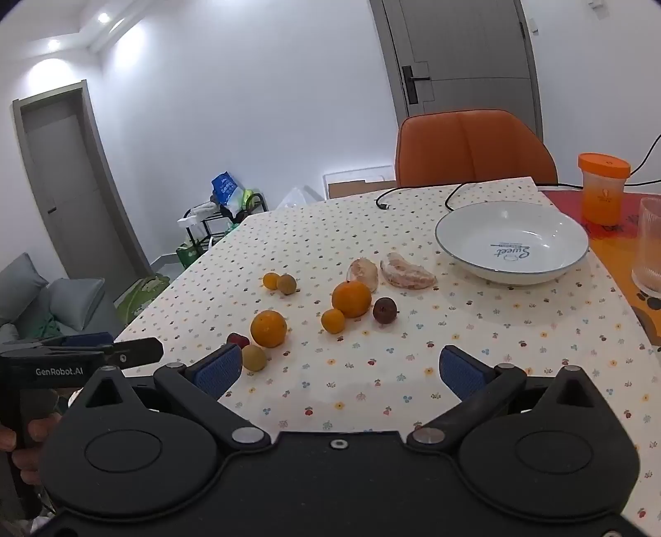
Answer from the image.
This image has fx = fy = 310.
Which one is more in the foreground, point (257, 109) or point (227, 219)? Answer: point (257, 109)
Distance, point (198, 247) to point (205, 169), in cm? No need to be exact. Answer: 63
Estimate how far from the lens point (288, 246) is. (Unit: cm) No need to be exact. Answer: 55
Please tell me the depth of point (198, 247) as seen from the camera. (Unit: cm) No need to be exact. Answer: 230
